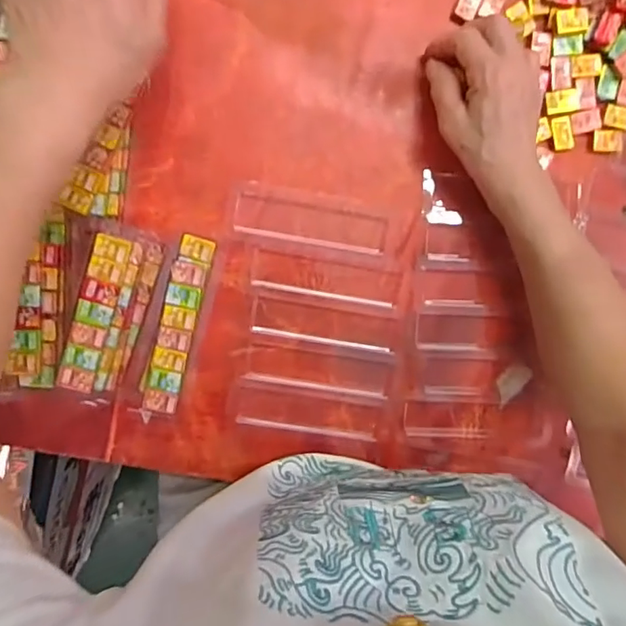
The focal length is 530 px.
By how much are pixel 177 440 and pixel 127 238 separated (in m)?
0.172

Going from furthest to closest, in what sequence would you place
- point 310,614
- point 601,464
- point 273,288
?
point 273,288, point 601,464, point 310,614

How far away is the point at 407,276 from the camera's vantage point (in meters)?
0.440

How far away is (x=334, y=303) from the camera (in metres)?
0.446

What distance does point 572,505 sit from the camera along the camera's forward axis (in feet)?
1.530

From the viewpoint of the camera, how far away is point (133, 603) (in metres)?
0.245

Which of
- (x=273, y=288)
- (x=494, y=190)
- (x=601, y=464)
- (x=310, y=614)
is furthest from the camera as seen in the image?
(x=273, y=288)

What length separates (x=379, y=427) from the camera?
17.98 inches

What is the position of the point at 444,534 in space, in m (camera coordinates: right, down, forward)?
(0.075, 0.127, 0.302)

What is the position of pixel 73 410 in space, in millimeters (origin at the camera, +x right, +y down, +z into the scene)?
(-196, 80, 431)

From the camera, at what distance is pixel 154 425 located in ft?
1.455

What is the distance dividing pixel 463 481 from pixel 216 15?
0.390m

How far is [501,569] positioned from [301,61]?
1.233 feet

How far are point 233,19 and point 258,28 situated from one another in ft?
0.066

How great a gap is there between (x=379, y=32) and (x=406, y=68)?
3.5 centimetres

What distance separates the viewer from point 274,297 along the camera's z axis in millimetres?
437

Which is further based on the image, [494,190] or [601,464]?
[494,190]

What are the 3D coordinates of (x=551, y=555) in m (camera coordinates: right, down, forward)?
(0.129, 0.132, 0.286)

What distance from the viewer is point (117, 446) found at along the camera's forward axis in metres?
0.444

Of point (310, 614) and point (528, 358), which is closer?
point (310, 614)

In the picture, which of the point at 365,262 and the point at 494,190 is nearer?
the point at 494,190

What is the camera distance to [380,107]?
425 millimetres

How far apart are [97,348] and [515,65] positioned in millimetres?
371
